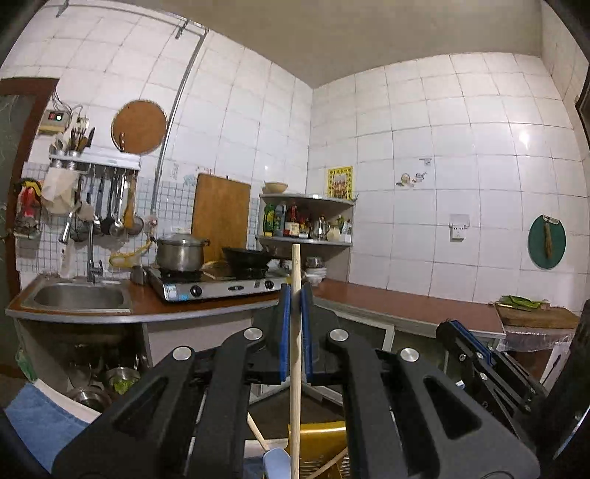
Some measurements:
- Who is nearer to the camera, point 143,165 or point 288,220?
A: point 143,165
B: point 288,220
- A: point 143,165
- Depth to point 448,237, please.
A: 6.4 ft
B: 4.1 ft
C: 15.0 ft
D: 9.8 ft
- B: 4.1 ft
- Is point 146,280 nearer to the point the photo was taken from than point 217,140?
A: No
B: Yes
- B: Yes
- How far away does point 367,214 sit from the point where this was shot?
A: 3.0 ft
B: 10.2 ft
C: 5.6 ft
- C: 5.6 ft
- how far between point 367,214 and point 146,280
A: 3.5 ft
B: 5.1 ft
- B: 5.1 ft
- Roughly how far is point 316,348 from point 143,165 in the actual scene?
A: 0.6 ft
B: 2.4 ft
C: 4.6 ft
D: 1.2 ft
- C: 4.6 ft
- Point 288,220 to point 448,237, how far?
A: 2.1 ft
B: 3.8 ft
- B: 3.8 ft
